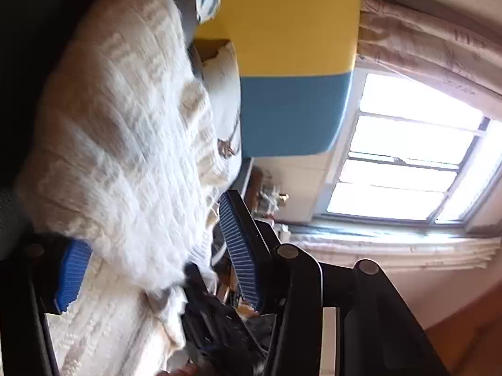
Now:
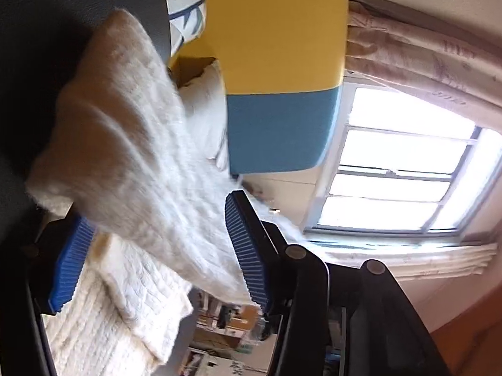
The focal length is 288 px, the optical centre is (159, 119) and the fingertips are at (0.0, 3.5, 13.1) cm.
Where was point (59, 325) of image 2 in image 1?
[90, 309]
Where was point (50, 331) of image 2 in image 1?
[81, 317]
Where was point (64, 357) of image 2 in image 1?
[94, 342]
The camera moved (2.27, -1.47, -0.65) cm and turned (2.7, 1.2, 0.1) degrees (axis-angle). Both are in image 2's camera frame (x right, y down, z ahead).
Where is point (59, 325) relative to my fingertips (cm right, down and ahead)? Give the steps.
Same point in image 1: (90, 309)
Lens distortion: too large to triangulate
Depth: about 16.2 cm
Right of the camera: about -7.4 cm
Down from the camera: about 15.2 cm
Offset = (right, down, depth) - fingertips = (-7.4, 15.2, 16.2) - (0.0, 3.5, 13.1) = (-7.4, 11.7, 3.1) cm
Between the fingers? no
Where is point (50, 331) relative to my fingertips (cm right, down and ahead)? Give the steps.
Same point in image 1: (81, 317)
Lens distortion: too large to triangulate
Depth: about 15.3 cm
Right of the camera: about -7.8 cm
Down from the camera: about 15.2 cm
Offset = (right, down, depth) - fingertips = (-7.8, 15.2, 15.3) - (0.0, 3.5, 13.1) = (-7.8, 11.7, 2.2) cm
Between the fingers? no
